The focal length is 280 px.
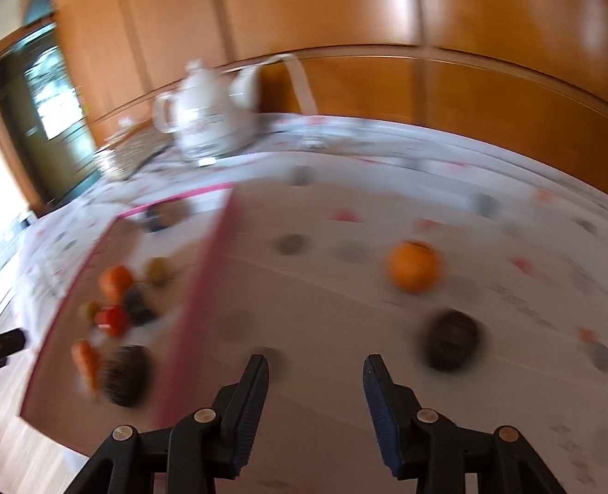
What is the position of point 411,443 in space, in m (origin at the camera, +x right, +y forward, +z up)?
(0.030, 0.060, -0.053)

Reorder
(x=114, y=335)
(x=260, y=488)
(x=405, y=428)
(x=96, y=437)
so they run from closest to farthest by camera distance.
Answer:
1. (x=405, y=428)
2. (x=260, y=488)
3. (x=96, y=437)
4. (x=114, y=335)

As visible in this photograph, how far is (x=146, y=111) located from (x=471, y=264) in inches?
38.19

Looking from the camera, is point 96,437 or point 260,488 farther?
point 96,437

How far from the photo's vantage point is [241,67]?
1.616 feet

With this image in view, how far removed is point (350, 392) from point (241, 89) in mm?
465

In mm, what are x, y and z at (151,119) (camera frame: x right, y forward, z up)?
(-379, 589, 333)

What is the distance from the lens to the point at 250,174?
361mm

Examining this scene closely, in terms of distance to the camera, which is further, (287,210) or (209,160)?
(209,160)

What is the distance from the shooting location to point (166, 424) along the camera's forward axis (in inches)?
5.03

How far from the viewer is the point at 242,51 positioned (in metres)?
0.466

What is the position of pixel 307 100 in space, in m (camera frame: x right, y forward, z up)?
(0.004, 0.477, 0.274)

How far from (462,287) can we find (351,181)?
176 mm

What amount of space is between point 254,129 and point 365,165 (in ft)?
0.867

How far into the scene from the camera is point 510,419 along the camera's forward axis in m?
0.116

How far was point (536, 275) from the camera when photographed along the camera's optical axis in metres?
0.195

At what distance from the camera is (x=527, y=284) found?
0.627 feet

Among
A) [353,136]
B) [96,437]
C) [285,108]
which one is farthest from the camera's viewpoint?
[285,108]

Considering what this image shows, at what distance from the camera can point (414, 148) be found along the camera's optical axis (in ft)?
1.208

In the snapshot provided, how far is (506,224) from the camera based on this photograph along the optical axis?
24.6 centimetres

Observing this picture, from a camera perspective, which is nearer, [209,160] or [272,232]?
[272,232]

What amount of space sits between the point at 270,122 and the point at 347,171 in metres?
0.268

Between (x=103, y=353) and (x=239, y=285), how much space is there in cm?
14.7
